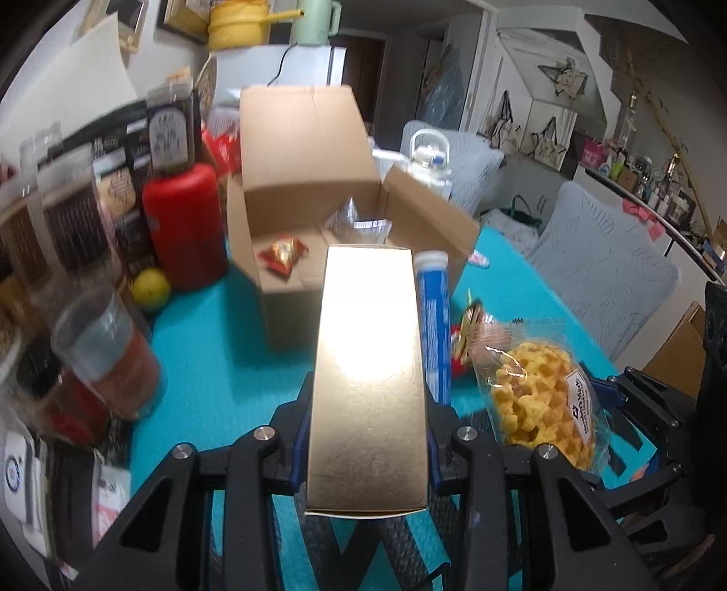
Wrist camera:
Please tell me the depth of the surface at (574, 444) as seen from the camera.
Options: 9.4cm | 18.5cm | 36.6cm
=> 9.4cm
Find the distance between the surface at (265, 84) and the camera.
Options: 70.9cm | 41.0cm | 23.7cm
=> 70.9cm
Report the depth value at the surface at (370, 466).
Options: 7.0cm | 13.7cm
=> 7.0cm
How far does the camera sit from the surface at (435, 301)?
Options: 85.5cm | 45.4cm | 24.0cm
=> 24.0cm
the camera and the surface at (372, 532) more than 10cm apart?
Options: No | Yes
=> Yes
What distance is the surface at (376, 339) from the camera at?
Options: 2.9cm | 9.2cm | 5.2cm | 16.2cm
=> 9.2cm
